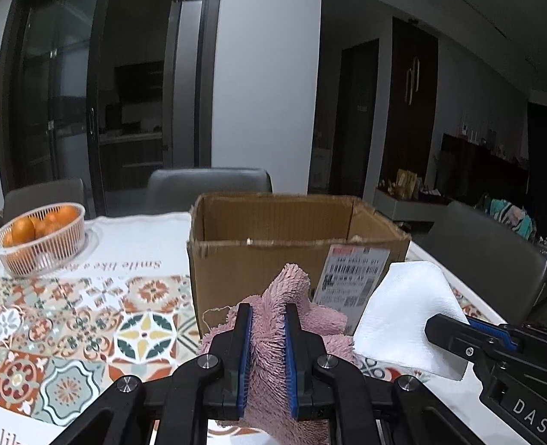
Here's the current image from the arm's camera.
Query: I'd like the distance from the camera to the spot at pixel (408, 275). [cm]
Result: about 16.4 cm
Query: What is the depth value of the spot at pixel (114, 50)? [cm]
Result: about 247.0 cm
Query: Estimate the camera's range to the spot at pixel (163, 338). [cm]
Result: about 29.2 cm
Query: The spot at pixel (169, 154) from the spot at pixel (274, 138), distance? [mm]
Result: about 685 mm
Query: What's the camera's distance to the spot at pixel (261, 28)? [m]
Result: about 1.179 m
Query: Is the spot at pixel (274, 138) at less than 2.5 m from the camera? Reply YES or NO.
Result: YES
